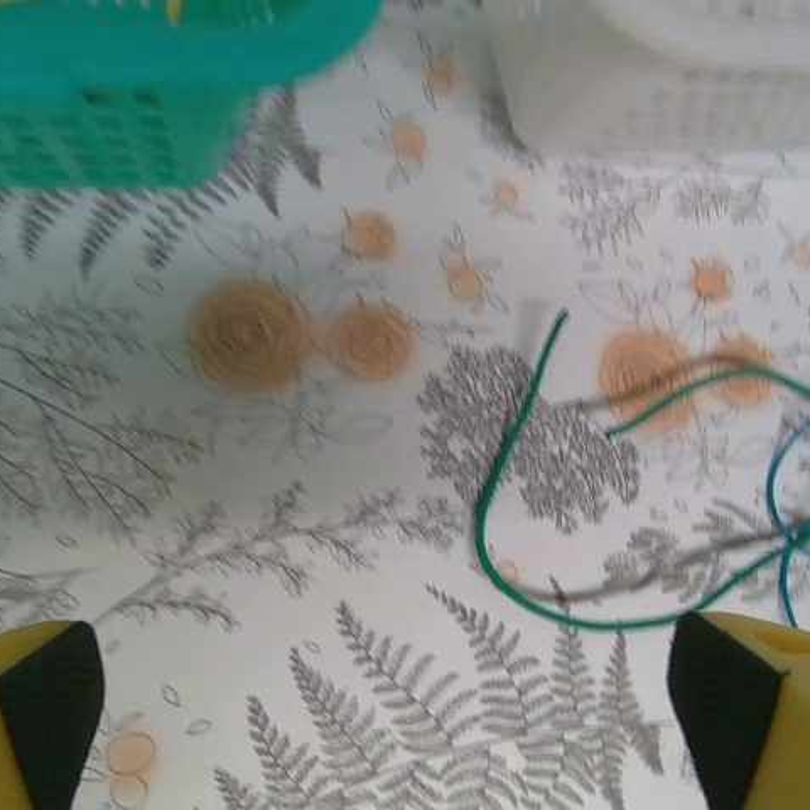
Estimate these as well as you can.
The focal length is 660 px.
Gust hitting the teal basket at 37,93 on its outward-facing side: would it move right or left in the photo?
right
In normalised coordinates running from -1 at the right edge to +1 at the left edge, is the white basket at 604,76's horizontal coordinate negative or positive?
negative
